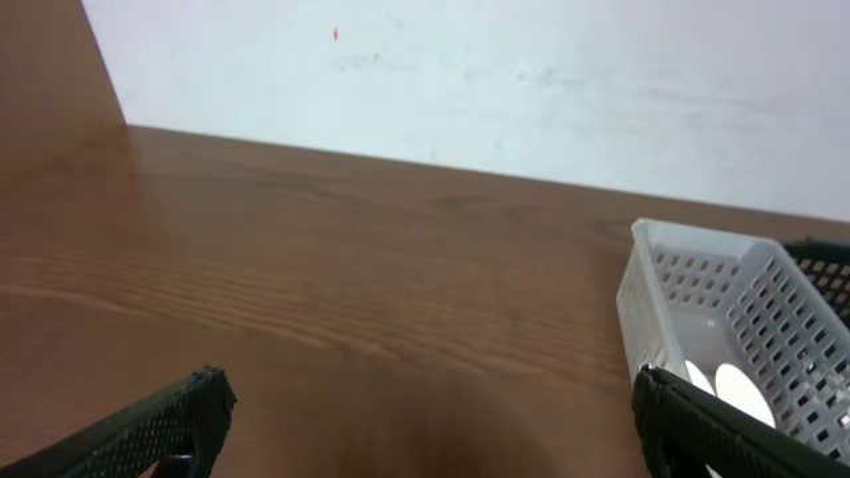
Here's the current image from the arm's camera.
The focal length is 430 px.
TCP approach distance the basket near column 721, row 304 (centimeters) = 27
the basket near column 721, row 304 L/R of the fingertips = right
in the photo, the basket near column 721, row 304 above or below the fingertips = above
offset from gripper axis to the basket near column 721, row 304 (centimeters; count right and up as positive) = 28, -17
